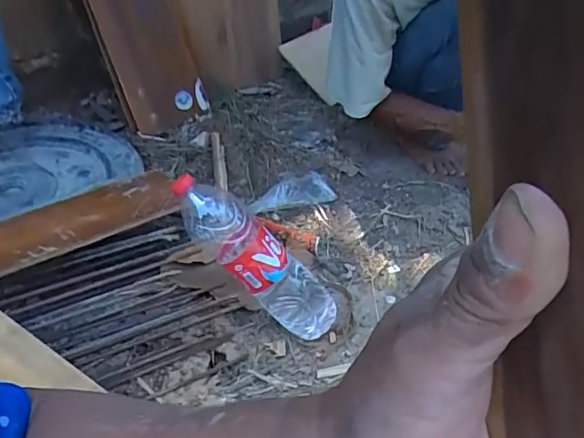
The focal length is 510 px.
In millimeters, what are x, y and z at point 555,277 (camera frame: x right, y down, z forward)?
(61, 13, 116)

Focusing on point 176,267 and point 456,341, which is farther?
point 176,267

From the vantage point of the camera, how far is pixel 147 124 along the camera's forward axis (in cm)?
144.6

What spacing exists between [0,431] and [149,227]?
58.5 centimetres

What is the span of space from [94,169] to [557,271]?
3.814 feet

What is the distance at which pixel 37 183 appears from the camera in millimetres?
1134

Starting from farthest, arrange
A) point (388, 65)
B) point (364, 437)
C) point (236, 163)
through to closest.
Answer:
point (236, 163), point (388, 65), point (364, 437)

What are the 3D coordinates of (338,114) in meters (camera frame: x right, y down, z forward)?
(0.112, -0.254, 1.241)

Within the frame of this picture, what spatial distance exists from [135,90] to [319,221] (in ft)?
2.194

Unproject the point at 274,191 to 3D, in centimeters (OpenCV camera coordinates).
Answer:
(-3.4, -5.5, 102.6)

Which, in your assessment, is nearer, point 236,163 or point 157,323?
point 157,323

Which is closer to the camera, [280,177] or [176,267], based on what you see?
[176,267]

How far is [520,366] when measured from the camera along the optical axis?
14.6cm

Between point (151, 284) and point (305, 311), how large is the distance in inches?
9.66

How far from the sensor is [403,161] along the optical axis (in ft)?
3.801

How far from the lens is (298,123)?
1.298m

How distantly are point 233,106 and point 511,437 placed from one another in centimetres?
123.8

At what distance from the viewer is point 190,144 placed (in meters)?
1.200

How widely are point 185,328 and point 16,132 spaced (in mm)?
871

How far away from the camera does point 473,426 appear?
5.91 inches

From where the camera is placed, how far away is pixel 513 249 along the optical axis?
0.379 feet

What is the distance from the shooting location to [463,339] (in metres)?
0.133

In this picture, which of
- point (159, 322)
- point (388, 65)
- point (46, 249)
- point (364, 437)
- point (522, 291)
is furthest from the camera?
point (388, 65)
